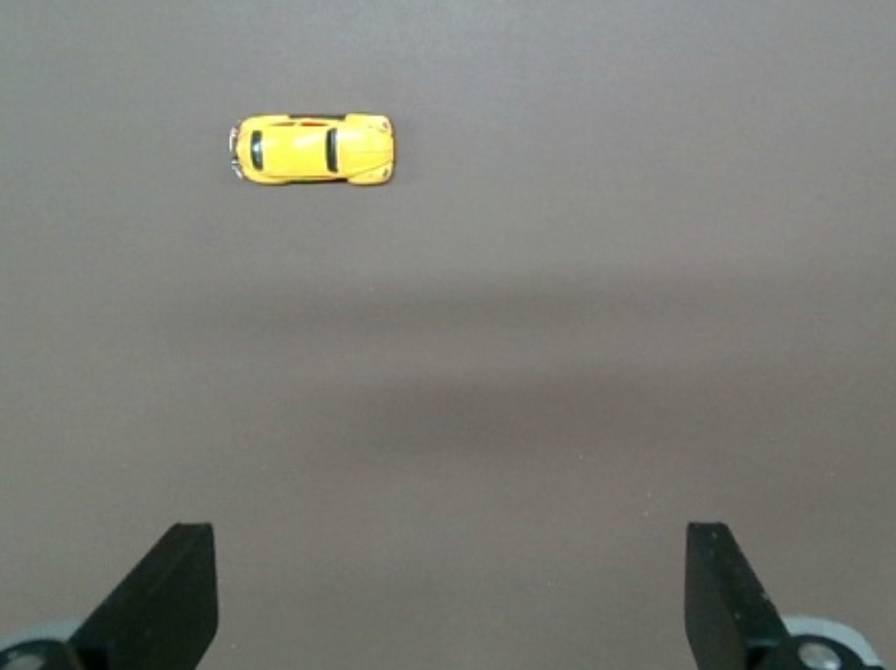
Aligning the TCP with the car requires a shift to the left.
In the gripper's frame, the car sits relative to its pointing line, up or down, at 9.0cm up.
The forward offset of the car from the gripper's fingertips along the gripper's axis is 37.5cm.
